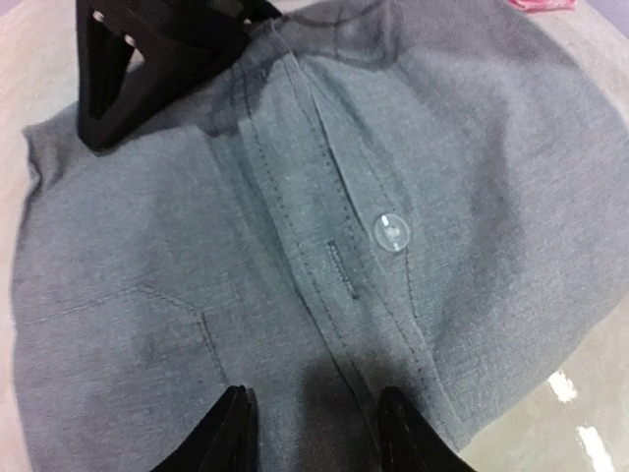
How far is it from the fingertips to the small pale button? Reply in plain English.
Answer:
Estimated at 6.2 centimetres.
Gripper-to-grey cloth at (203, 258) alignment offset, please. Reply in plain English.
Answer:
4.2 centimetres to the left and 2.6 centimetres up in the gripper's own frame.
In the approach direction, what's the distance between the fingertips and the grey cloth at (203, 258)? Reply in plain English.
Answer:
Approximately 4.5 centimetres.
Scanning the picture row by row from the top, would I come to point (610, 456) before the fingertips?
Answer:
No.
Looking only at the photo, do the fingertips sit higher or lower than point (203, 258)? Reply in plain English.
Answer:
In the photo, the fingertips appear lower than point (203, 258).
